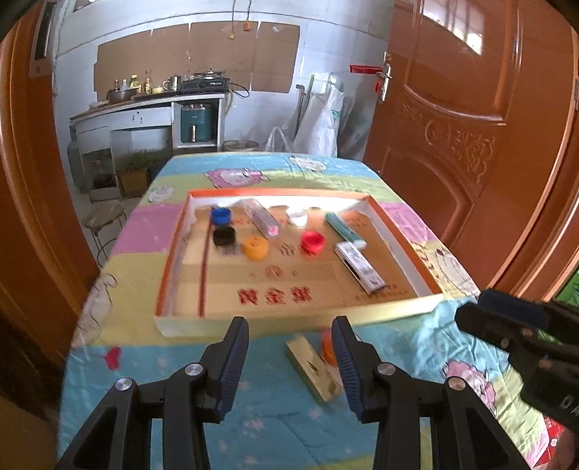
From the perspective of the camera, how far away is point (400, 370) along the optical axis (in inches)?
2.72

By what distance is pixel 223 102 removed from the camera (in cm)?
140.1

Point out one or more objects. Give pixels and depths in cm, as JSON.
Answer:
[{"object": "small gold box", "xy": [314, 372], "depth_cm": 16.8}]

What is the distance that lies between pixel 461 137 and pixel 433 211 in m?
0.265

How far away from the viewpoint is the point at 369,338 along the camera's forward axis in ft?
0.704

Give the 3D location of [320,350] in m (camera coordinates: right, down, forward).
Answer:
(0.028, 0.103, 0.199)

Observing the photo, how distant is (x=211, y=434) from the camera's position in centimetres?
12.7

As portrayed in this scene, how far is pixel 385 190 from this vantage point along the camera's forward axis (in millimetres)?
529

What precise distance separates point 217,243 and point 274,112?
1923 mm

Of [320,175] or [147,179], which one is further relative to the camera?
[147,179]

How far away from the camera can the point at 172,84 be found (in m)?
1.515

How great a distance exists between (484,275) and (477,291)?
0.303 metres

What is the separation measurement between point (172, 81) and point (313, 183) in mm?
1822

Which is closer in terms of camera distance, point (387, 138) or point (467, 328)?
point (467, 328)

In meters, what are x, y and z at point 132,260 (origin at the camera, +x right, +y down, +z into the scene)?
(-0.195, 0.027, 0.255)

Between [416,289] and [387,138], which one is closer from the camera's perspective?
[416,289]

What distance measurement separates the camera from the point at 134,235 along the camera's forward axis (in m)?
0.293

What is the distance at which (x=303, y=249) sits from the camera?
30.3cm
